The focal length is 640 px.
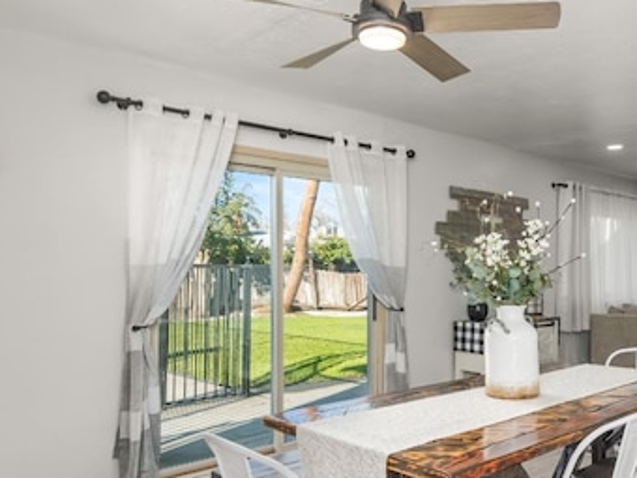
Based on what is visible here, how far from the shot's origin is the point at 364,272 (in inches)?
194

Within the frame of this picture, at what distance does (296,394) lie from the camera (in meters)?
4.64

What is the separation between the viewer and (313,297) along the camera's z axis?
4.76 m

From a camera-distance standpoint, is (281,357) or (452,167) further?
(452,167)

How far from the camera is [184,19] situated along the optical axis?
3284 millimetres

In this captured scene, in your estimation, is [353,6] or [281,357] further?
[281,357]

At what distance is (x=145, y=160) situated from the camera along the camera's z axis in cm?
390

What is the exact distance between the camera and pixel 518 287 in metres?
2.47

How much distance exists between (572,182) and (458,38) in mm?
4214

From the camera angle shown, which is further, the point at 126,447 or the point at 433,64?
the point at 126,447

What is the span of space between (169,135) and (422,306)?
255cm

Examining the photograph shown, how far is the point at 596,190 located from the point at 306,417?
6172 millimetres

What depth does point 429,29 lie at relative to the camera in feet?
7.47

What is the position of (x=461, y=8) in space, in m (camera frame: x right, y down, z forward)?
(0.49, -0.78, 2.14)

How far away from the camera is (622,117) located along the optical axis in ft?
15.9

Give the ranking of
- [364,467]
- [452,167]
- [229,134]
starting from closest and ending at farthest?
[364,467] → [229,134] → [452,167]

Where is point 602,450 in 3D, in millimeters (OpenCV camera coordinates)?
(1333, 996, 2801)

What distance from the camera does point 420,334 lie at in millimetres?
5348

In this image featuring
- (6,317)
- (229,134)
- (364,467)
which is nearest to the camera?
(364,467)

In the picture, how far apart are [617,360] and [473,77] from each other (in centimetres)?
376

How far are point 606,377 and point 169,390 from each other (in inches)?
103

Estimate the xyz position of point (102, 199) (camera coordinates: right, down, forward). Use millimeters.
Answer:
(-1200, -215, 3809)

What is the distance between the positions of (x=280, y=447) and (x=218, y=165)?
200 centimetres
